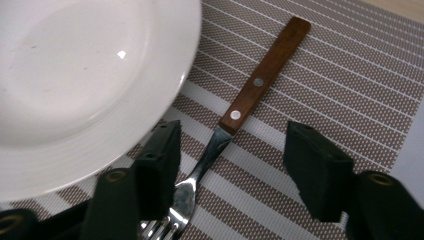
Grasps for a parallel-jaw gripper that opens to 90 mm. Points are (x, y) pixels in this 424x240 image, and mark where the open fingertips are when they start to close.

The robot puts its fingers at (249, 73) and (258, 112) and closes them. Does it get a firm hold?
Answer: No

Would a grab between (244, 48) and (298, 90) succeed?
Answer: Yes

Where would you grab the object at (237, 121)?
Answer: [[233, 76], [280, 103]]

